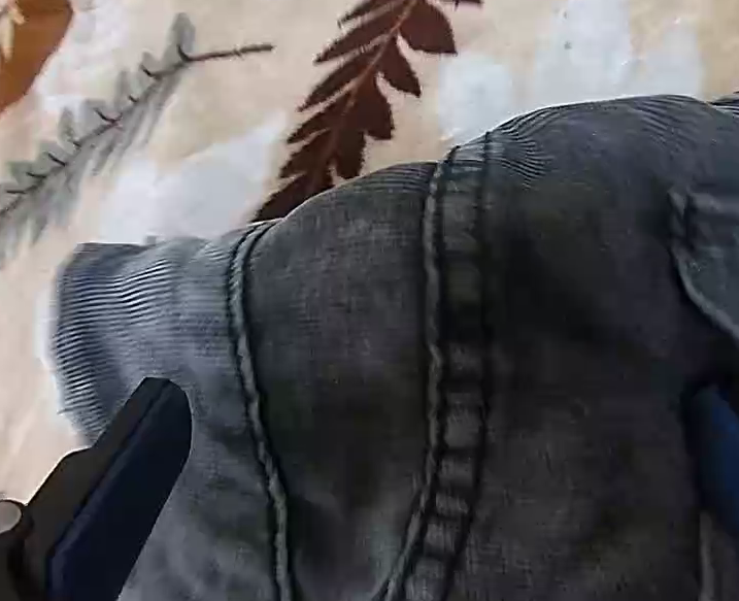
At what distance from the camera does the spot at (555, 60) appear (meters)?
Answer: About 0.159 meters
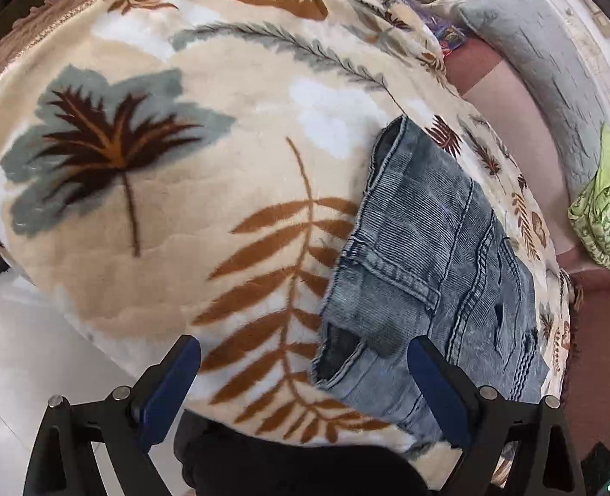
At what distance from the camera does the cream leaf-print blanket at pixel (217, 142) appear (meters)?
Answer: About 0.134 meters
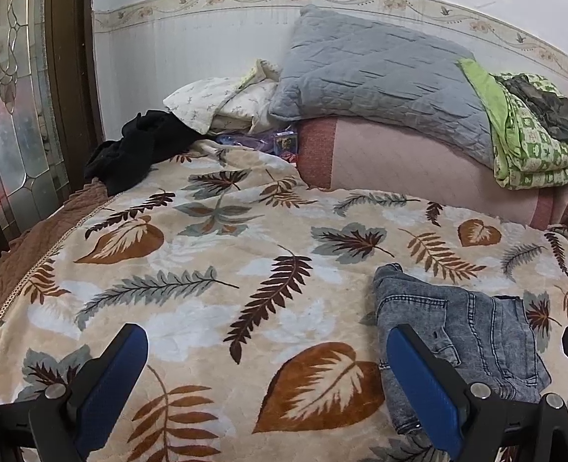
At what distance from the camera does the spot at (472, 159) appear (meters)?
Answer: About 0.671 meters
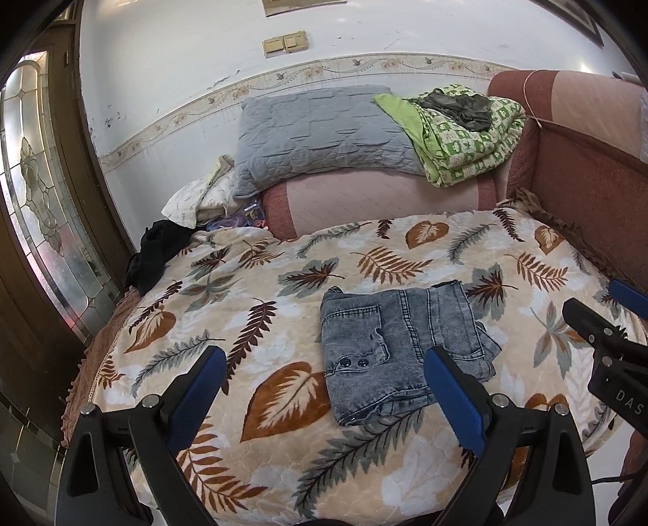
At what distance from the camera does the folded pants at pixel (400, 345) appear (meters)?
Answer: About 0.311 meters
